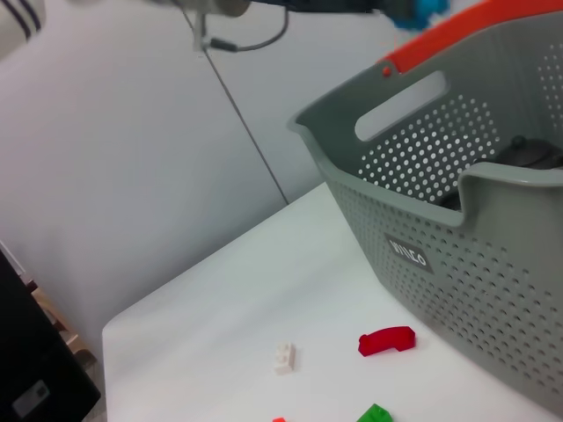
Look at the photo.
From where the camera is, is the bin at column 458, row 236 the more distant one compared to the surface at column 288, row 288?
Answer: No
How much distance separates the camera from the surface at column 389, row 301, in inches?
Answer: Close to 21 in.
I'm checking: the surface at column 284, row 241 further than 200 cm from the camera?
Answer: No
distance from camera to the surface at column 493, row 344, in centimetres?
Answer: The camera is 35 cm from the surface at column 493, row 344.
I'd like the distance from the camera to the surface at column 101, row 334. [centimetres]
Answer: Close to 84 cm.
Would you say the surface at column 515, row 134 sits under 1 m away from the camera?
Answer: Yes
